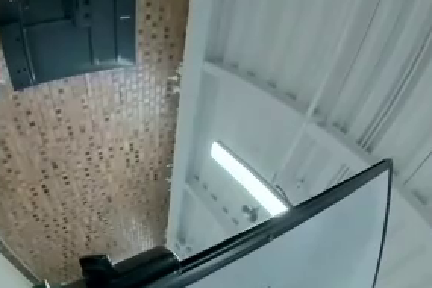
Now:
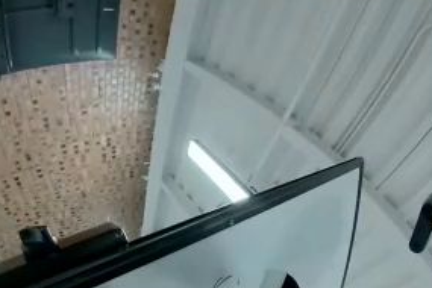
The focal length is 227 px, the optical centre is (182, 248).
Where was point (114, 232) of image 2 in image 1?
[167, 256]
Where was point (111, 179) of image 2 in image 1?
[135, 183]
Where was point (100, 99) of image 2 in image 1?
[122, 105]
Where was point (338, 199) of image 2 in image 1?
[370, 202]
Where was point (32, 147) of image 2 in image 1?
[58, 156]
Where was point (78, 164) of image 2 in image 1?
[102, 170]
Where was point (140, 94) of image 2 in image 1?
[160, 98]
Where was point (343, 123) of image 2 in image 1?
[367, 117]
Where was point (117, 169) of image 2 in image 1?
[141, 172]
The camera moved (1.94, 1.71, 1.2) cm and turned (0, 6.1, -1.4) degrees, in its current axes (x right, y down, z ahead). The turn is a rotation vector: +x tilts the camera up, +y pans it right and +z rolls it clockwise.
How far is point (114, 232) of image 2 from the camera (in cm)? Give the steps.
Same point in image 1: (167, 256)
Lens distortion: small
Corrected for the turn = (167, 256) rotated by (0, -6.1, 1.4) degrees = (142, 255)
Disparity in x = 142 - 114 = 28 px
Pixels from centre = 142 - 182 = -40 px
Depth = (focal length * move right - pixels from centre * move ahead) / disparity = (227 * 1.94 - (-40) * 1.2) / 28 = (440.38 - (-48)) / 28 = 488.38 / 28 = 17.4 cm
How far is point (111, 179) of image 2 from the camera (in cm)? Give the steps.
Same point in image 1: (135, 183)
Lens distortion: small
Corrected for the turn = (135, 183) rotated by (0, -6.1, 1.4) degrees = (111, 180)
Disparity in y = 180 - 179 = 1 px, too small to triangulate
Estimated depth: about 271.9 cm
